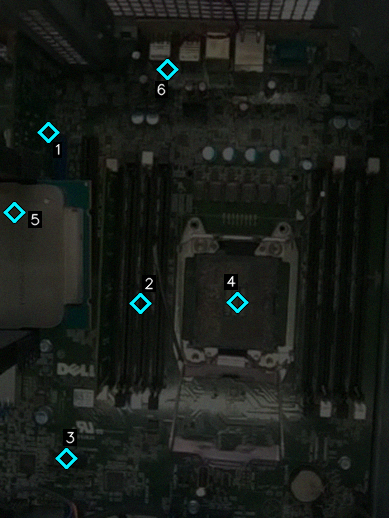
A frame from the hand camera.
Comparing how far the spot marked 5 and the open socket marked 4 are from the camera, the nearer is the spot marked 5.
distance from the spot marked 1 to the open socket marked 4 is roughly sixteen centimetres
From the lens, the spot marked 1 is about thirty centimetres away.
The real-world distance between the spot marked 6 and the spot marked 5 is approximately twenty centimetres.
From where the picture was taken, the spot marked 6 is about thirty-one centimetres away.
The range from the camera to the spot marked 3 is thirty-four centimetres.
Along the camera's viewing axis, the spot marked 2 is thirty-three centimetres out.
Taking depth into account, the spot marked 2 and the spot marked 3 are eleven centimetres apart.
